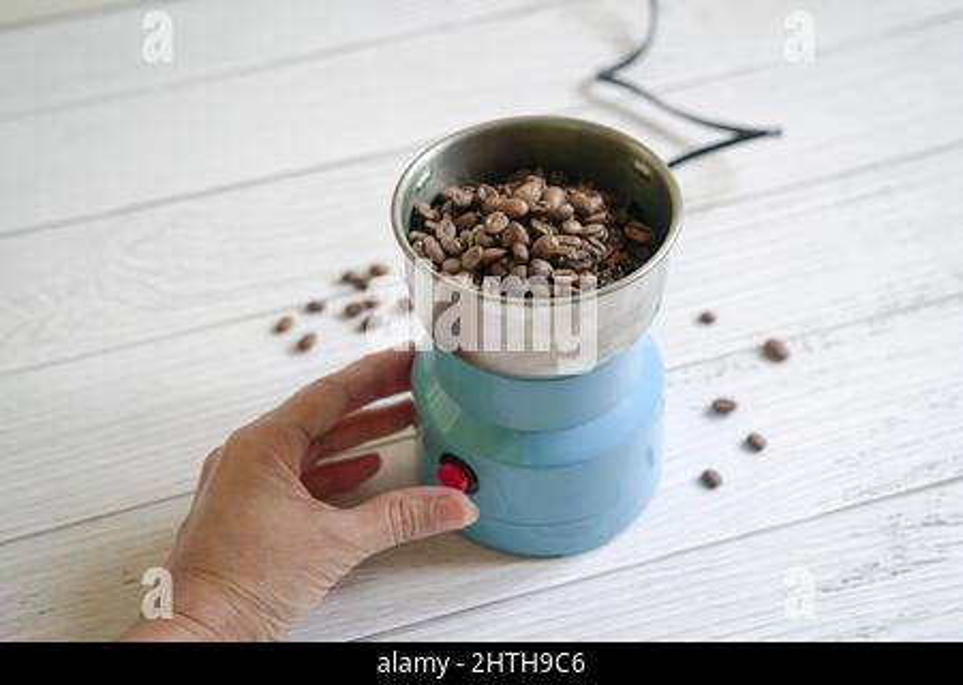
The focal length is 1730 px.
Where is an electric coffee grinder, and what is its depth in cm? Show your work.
Pixel: (542, 394)
Endpoints: (538, 116), (546, 553)
Apparent span = √((546 − 538)² + (553 − 116)²) = 437 px
Actual span ≈ 16.5 cm
Depth = focal length × actual span / apparent span = 1730 × 16.5 / 437 = 65.3 cm
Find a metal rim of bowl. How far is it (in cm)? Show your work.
Pixel: (531, 120)
Endpoints: (392, 202), (681, 202)
Apparent span = 681 − 392 = 289 px
Actual span ≈ 10.3 cm
Depth = focal length × actual span / apparent span = 1730 × 10.3 / 289 = 61.7 cm
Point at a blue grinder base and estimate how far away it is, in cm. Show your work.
Pixel: (544, 448)
Endpoints: (418, 433), (660, 459)
Apparent span = √((660 − 418)² + (459 − 433)²) = 243 px
Actual span ≈ 9.3 cm
Depth = focal length × actual span / apparent span = 1730 × 9.3 / 243 = 66.2 cm
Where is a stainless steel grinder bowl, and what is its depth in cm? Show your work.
Pixel: (546, 155)
Endpoints: (394, 191), (666, 264)
Apparent span = √((666 − 394)² + (264 − 191)²) = 282 px
Actual span ≈ 10.5 cm
Depth = focal length × actual span / apparent span = 1730 × 10.5 / 282 = 64.4 cm
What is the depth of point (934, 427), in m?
0.726
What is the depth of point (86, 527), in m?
0.715
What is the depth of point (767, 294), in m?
0.790
